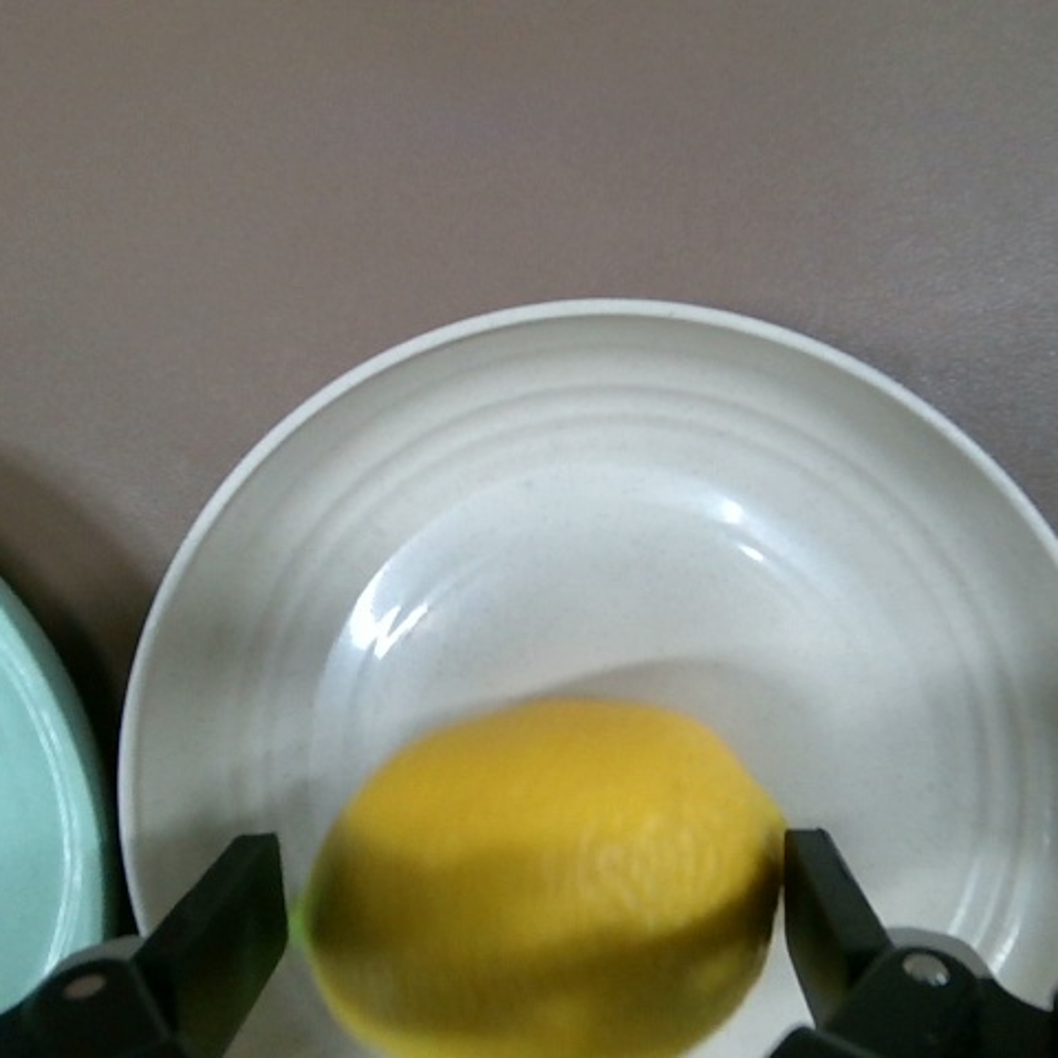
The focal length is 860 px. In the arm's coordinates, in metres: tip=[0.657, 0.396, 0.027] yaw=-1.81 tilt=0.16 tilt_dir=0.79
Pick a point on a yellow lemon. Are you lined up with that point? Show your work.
Yellow lemon: pixel (545, 884)
Going straight down, the gripper lands at: (535, 843)
Error right in the picture ~ 0.008 m
Error up in the picture ~ 0.006 m, ignoring height (the point only appears below the landing spot because of the viewpoint)
Picture right, in the arm's axes = (cos(yaw), sin(yaw)) = (cos(-1.81), sin(-1.81)) = (-0.237, -0.972)
Picture up, in the arm's axes = (-sin(yaw), cos(yaw)) = (0.972, -0.237)
Move = error right * picture right + error up * picture up = 0.008 * (-0.237, -0.972) + 0.006 * (0.972, -0.237) = (0.004, -0.009) m
New position = tip + move = (0.657, 0.396) + (0.004, -0.009) = (0.661, 0.387) m
Length of the move = sqrt(0.004**2 + (-0.009)**2) = 0.010 m
Lined up (within 0.02 m)? 0.010 < 0.02, so yes
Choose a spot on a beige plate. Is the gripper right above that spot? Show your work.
Beige plate: pixel (763, 508)
Going straight down, the gripper lands at: (535, 843)
Error right in the picture ~ 0.044 m
Error up in the picture ~ 0.063 m
Picture right, in the arm's axes = (cos(yaw), sin(yaw)) = (cos(-1.81), sin(-1.81)) = (-0.237, -0.972)
Picture up, in the arm's axes = (-sin(yaw), cos(yaw)) = (0.972, -0.237)
Move = error right * picture right + error up * picture up = 0.044 * (-0.237, -0.972) + 0.063 * (0.972, -0.237) = (0.051, -0.058) m
New position = tip + move = (0.657, 0.396) + (0.051, -0.058) = (0.708, 0.338) m
Length of the move = sqrt(0.051**2 + (-0.058)**2) = 0.077 m
Lined up (within 0.02 m)? 0.077 >= 0.02, so no
